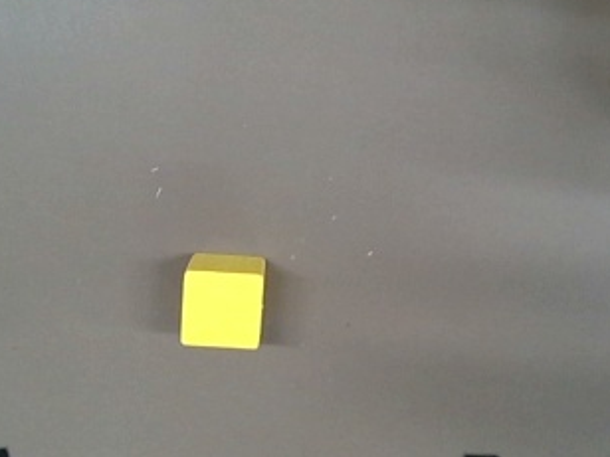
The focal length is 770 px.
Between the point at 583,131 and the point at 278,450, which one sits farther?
the point at 278,450

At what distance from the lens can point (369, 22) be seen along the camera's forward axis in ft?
1.62

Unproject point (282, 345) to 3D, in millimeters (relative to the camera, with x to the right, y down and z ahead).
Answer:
(-16, 81, 539)

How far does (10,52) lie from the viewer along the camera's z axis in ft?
1.62

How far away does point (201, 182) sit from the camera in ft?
1.69

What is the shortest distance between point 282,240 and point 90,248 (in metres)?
0.13

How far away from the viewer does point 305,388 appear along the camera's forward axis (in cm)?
54.6

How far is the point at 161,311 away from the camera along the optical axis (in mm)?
532

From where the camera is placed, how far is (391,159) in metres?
0.51

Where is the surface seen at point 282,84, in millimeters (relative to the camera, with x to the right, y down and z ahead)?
(-15, -95, 502)

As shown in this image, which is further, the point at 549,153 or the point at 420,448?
the point at 420,448

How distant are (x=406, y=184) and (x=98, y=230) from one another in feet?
0.69

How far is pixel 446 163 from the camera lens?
0.52m

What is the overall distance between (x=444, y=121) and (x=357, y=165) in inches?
2.55

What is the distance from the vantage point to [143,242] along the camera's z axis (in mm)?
522

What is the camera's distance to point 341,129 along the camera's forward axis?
509 millimetres

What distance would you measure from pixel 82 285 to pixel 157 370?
0.261 feet

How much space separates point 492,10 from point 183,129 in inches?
8.55

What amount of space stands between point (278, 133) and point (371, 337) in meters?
0.16

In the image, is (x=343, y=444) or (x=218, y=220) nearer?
(x=218, y=220)

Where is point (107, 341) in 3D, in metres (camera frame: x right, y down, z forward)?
(-0.138, 0.078, 0.536)
